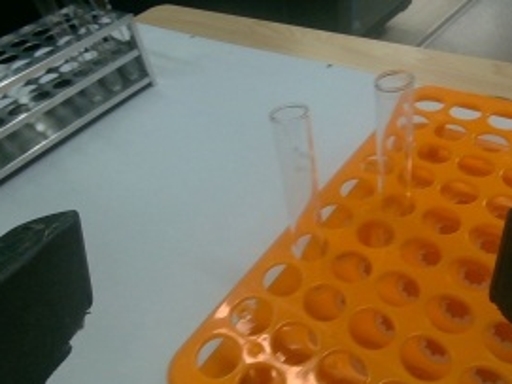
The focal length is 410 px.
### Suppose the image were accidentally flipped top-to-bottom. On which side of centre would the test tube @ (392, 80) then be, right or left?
right

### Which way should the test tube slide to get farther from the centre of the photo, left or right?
right

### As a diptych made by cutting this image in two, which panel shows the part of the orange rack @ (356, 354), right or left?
right

